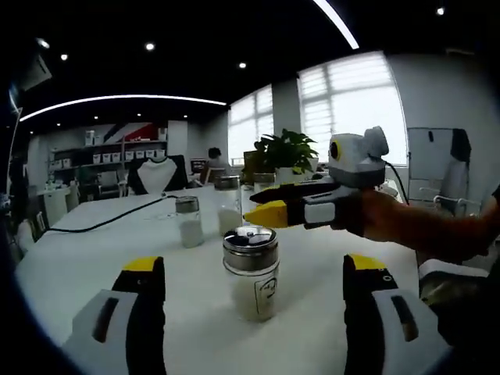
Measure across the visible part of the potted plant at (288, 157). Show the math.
Physical size ≈ 34.9 cm
Edges: (256, 150), (310, 162)
Size in the image = √((310 - 256)² + (162 - 150)²) = 55 px
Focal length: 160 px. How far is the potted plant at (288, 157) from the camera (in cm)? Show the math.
Depth = focal length · physical size / size in the image = 160 · 34.9 / 55 = 101.5 cm
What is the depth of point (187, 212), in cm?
26.3
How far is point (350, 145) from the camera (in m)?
0.157
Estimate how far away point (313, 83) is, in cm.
230.2
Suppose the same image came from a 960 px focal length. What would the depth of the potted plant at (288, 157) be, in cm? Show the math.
Depth = focal length · physical size / size in the image = 960 · 34.9 / 55 = 609.2 cm
